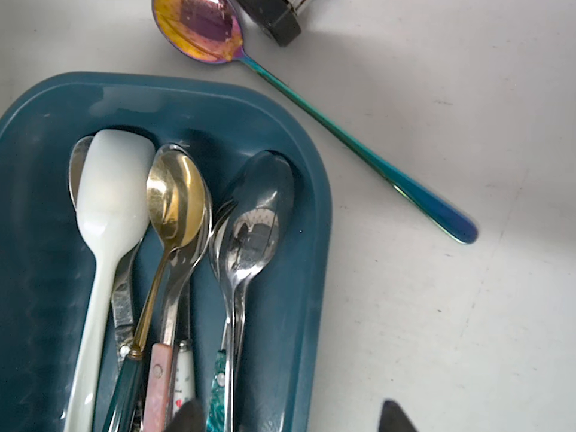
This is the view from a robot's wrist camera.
Where would the rainbow-coloured spoon at pixel (195, 15) land, top or bottom, once the image is given a quarter-turn clockwise?
=> Top
Would the rainbow-coloured spoon at pixel (195, 15) appear on the right or left if this photo were shown unmirrored?
=> Left
